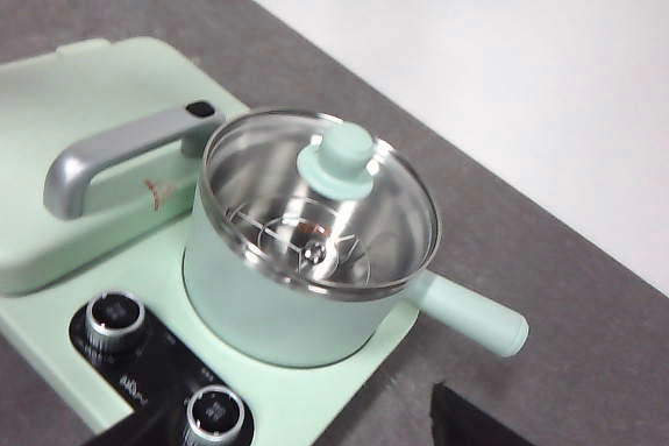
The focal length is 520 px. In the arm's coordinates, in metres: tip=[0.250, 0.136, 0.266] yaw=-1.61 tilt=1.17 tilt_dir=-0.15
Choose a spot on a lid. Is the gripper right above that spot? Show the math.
Lid: pixel (347, 185)
Spot straight below the gripper: below the image
Gap right in the image ≈ 0.041 m
Gap up in the image ≈ 0.191 m
Image right, in the arm's axes = (cos(yaw), sin(yaw)) = (cos(-1.61), sin(-1.61)) = (-0.039, -0.999)
Image up, in the arm's axes = (-sin(yaw), cos(yaw)) = (0.999, -0.039)
Move = gap right × image right + gap up × image up = 0.041 × (-0.039, -0.999) + 0.191 × (0.999, -0.039) = (0.189, -0.048) m
Target = tip + move = (0.250, 0.136) + (0.189, -0.048) = (0.439, 0.088) m
Distance to move = √(0.189² + (-0.048)²) = 0.195 m
Lined up (within 0.02 m)? 0.195 ≥ 0.02, so no
